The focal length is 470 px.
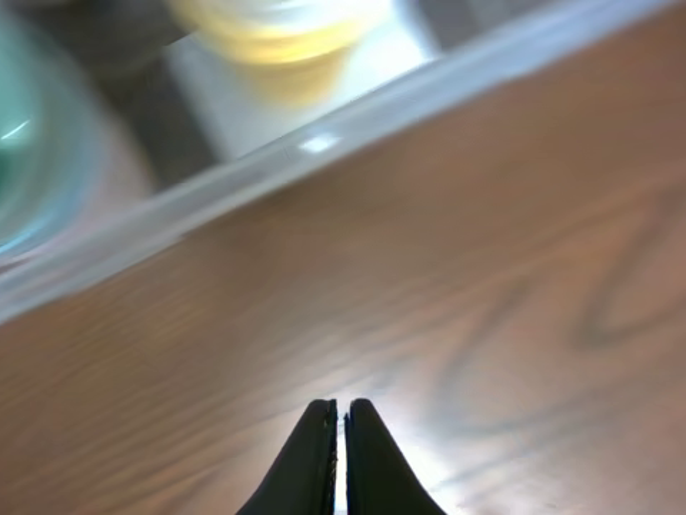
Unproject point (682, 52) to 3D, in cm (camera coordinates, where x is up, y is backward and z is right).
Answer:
(11.7, -26.8, 19.4)

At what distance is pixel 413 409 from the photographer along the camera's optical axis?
255mm

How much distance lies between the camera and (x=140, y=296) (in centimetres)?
24.4

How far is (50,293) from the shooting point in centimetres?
24.0

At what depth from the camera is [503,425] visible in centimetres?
25.9

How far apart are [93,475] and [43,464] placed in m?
0.027

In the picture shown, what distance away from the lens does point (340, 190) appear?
0.252 metres

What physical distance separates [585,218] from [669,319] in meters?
0.076

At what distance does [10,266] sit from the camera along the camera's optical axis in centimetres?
23.9

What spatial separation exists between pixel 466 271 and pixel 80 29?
0.801 ft

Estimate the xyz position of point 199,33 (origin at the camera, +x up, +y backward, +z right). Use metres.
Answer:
(0.120, -0.245, -0.077)

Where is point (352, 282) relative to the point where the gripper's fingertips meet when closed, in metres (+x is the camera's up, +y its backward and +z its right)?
(0.020, -0.158, 0.008)

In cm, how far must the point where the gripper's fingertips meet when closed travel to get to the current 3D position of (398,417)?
17.1

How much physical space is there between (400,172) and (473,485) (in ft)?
0.582

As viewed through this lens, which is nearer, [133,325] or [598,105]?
[133,325]

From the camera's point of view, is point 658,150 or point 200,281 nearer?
point 200,281

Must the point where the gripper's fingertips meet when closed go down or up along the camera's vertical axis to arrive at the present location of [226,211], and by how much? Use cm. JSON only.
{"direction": "up", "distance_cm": 5.9}

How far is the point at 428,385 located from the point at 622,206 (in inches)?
5.87

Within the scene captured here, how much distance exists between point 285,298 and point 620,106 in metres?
0.218

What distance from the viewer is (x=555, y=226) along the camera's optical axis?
0.262 metres

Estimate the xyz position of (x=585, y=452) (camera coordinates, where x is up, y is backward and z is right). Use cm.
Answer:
(-11.0, -26.2, 13.6)

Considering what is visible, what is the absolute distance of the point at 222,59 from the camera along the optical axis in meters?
0.246

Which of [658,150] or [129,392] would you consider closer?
[129,392]

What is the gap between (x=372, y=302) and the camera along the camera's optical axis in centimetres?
25.4

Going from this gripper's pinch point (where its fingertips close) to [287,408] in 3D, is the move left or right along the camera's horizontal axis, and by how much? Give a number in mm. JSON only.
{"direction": "left", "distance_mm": 26}
